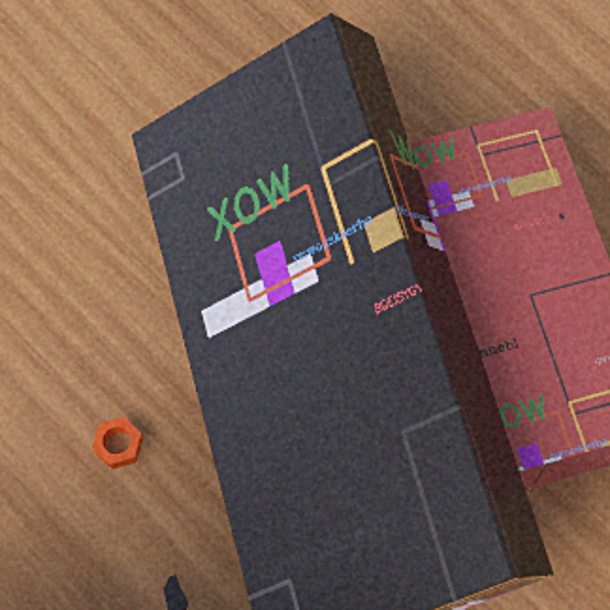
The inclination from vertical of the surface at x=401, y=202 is 36°.
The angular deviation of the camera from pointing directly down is 20°.
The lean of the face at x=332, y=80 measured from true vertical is 54°.
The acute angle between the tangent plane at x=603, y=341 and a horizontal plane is 0°.
